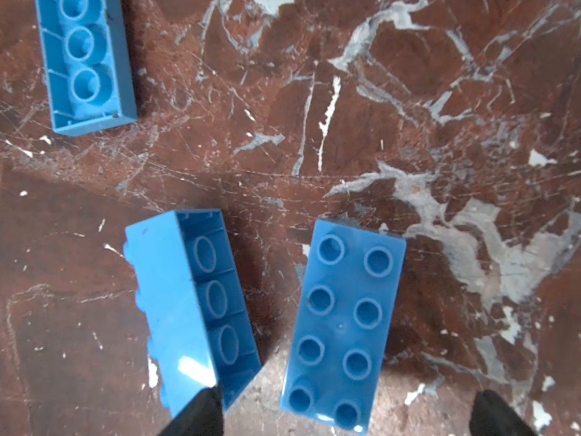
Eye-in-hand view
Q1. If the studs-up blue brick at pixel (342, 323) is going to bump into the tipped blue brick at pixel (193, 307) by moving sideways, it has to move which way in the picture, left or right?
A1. Left.

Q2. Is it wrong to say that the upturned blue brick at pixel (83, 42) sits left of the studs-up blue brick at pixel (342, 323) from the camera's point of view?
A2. No.

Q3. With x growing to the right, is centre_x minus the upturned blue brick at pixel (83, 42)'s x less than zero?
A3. No.

